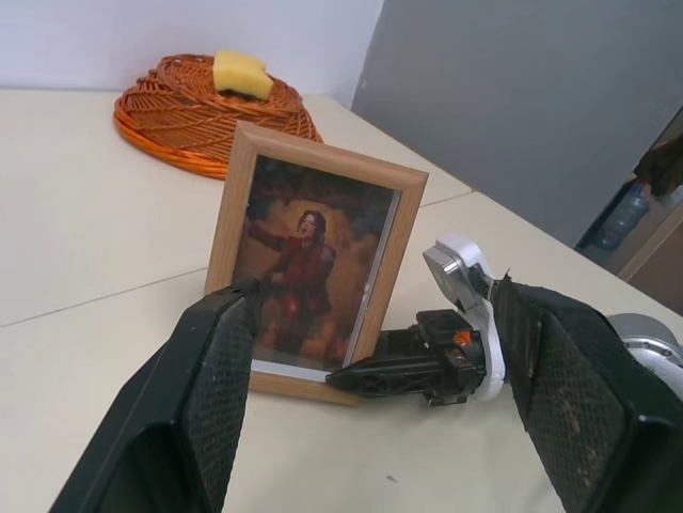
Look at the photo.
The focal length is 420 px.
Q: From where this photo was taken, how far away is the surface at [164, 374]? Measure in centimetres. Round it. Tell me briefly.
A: The camera sees the surface at [164, 374] at a depth of 6 cm.
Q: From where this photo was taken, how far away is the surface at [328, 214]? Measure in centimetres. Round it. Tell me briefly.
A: The camera sees the surface at [328, 214] at a depth of 25 cm.
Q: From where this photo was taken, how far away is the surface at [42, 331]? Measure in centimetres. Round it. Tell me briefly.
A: The camera sees the surface at [42, 331] at a depth of 27 cm.
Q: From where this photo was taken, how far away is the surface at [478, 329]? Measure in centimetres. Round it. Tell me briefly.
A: The camera sees the surface at [478, 329] at a depth of 26 cm.
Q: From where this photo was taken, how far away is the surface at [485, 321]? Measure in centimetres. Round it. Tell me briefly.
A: The camera sees the surface at [485, 321] at a depth of 25 cm.
